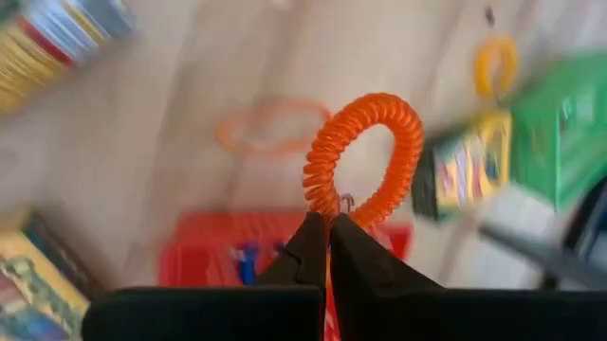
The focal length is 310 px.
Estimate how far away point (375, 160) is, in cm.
24.5
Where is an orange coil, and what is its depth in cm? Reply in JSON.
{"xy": [377, 109], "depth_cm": 10.1}
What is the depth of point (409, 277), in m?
0.064
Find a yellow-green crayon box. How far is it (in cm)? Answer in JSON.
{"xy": [462, 173], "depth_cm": 25.8}
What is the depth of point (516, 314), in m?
0.036
